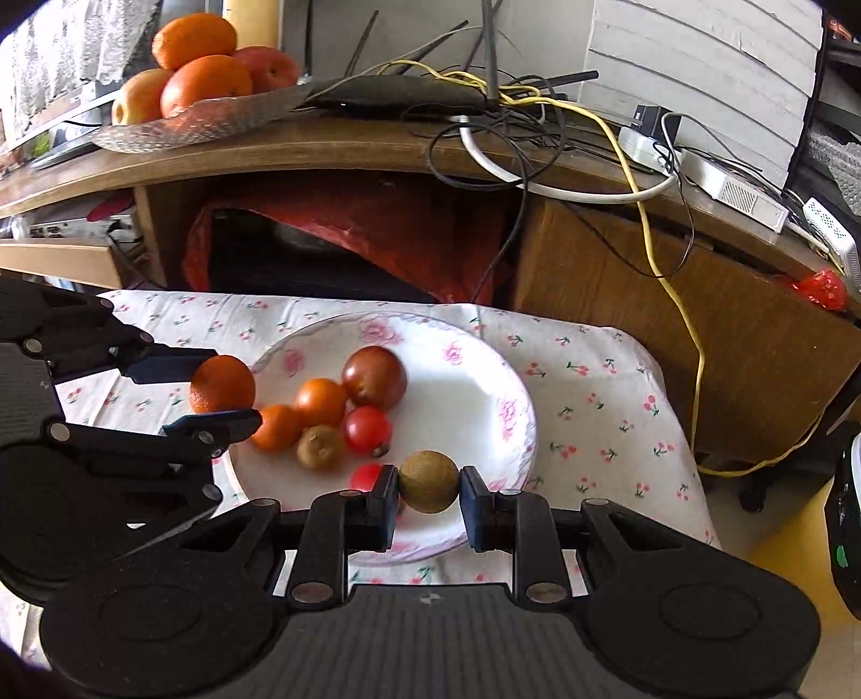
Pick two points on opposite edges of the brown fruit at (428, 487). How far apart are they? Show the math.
Real span ~ 2.2 cm
Endpoints: (428, 450), (428, 513)
Apparent span = 513 - 450 = 63 px
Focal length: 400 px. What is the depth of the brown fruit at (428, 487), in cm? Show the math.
Depth = focal length * real span / apparent span = 400 * 2.2 / 63 = 14.0 cm
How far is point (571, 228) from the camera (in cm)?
28.3
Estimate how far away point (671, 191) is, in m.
0.259
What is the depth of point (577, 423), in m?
0.264
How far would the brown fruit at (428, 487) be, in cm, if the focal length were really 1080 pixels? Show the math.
Depth = focal length * real span / apparent span = 1080 * 2.2 / 63 = 37.7 cm
